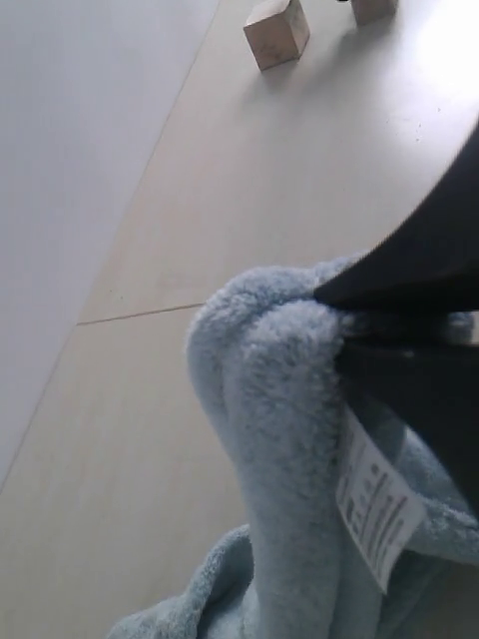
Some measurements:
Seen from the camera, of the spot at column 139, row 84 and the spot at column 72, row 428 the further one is the spot at column 139, row 84.
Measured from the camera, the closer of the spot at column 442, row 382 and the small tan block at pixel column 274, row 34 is the spot at column 442, row 382.
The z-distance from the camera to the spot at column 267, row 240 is 0.602 m.
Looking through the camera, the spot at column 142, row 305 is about 0.649 m away.
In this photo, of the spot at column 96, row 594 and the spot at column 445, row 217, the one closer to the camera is the spot at column 445, row 217.
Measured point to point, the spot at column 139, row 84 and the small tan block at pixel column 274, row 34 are 0.249 m apart.
